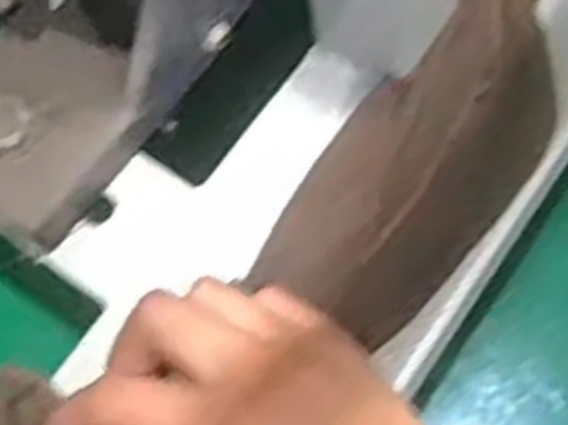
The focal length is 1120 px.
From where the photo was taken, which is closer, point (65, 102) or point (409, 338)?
point (65, 102)

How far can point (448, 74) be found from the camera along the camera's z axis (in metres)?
0.397

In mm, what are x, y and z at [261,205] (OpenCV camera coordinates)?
(-8, -3, 397)

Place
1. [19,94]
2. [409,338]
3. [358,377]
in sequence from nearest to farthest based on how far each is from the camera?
[358,377]
[19,94]
[409,338]

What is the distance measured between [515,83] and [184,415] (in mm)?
177

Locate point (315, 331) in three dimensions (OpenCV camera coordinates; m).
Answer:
(0.010, 0.037, 0.354)

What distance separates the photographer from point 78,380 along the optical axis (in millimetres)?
384

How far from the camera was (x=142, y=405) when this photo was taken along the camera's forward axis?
0.336 meters

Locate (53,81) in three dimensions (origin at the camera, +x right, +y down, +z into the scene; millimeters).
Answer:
(-79, -45, 391)

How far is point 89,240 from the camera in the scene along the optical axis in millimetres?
405

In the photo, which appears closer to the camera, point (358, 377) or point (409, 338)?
point (358, 377)

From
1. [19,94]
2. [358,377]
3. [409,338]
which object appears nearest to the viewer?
[358,377]

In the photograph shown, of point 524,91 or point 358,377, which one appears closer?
point 358,377

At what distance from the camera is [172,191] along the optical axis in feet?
1.341

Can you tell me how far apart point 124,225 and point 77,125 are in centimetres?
4.0

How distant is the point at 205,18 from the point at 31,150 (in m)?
0.074

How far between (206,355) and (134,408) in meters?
0.026

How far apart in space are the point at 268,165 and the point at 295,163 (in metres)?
0.010

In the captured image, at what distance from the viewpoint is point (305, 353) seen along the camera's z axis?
1.119ft

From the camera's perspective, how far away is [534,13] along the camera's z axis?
1.333 ft

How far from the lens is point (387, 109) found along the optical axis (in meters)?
0.400

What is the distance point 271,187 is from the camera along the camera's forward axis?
399 mm

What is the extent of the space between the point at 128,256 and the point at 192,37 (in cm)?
8.0
